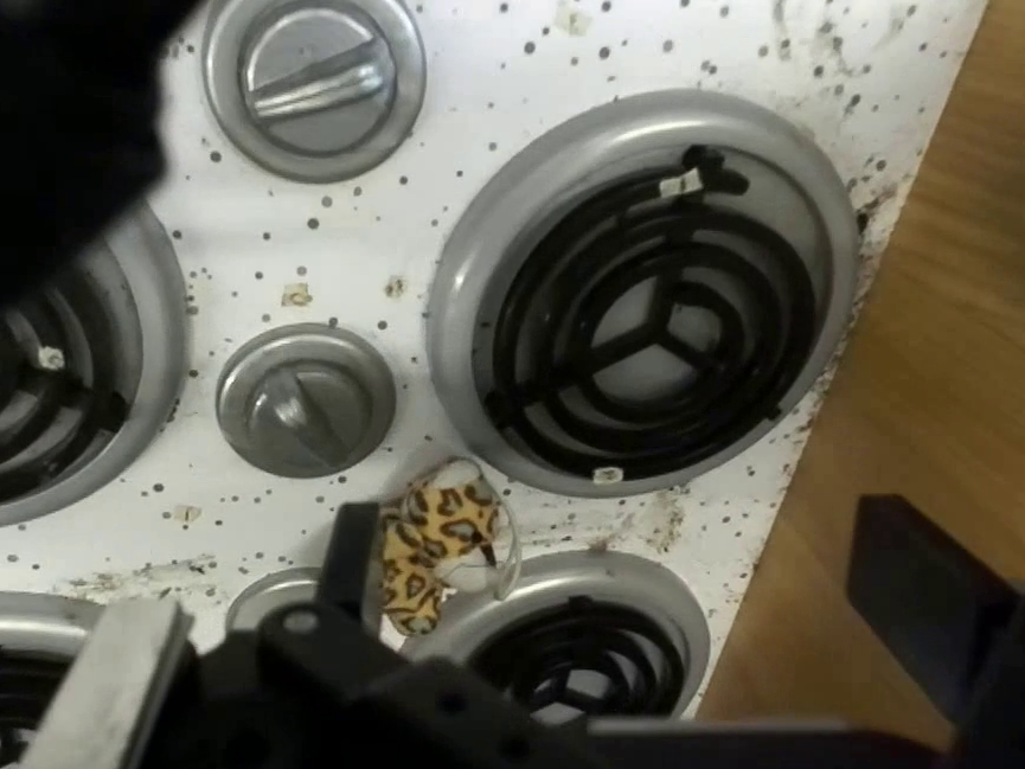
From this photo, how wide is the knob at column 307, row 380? about 51 millimetres
